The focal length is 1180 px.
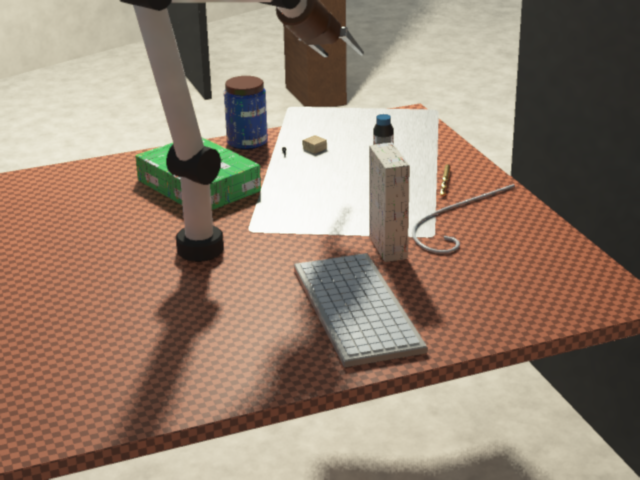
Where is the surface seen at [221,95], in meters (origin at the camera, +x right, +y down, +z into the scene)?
(-0.378, -0.555, 4.538)

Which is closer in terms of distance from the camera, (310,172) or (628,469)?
(310,172)

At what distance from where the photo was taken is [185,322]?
1.857m

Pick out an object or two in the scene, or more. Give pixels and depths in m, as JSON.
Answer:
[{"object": "keyboard", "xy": [359, 310], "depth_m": 1.850}, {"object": "block", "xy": [314, 144], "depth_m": 2.399}]

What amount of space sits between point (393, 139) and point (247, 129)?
0.299 m

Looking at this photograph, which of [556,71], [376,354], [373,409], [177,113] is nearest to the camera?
[376,354]

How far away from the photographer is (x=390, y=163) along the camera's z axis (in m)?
1.943

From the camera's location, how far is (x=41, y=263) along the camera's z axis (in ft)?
6.666

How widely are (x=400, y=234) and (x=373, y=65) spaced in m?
2.890

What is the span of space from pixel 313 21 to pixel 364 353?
0.636 metres

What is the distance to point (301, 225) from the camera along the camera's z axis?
7.007ft

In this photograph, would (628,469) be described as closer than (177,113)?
No

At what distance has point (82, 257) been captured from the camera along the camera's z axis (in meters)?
2.048

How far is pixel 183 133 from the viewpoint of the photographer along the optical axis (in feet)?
6.272

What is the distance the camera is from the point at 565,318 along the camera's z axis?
1847mm

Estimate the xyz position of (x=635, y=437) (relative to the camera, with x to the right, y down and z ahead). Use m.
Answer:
(0.674, 0.422, 2.523)

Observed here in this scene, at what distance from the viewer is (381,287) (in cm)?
191.1

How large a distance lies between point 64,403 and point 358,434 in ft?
3.699
